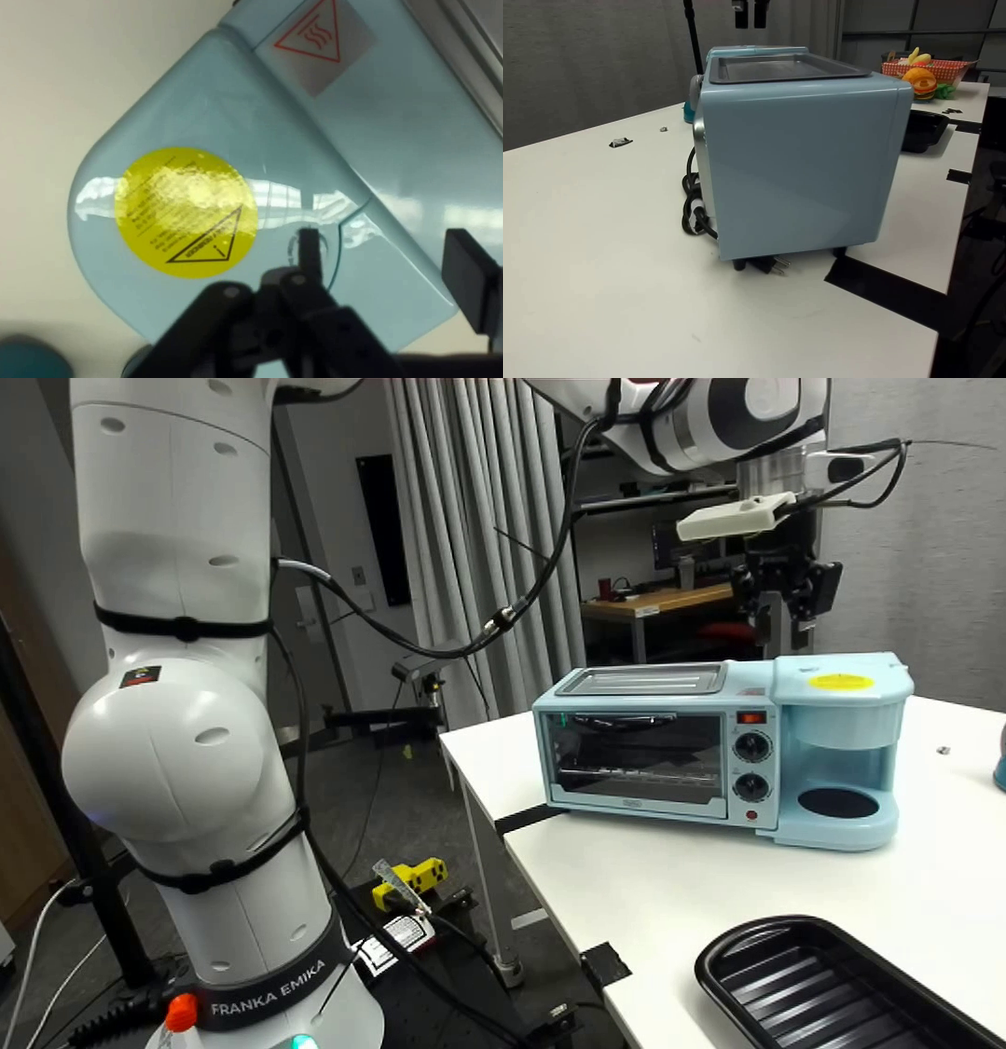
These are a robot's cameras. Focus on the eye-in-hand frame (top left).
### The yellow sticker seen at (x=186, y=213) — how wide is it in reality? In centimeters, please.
6.5 cm

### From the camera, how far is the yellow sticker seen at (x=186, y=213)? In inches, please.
7.9 in

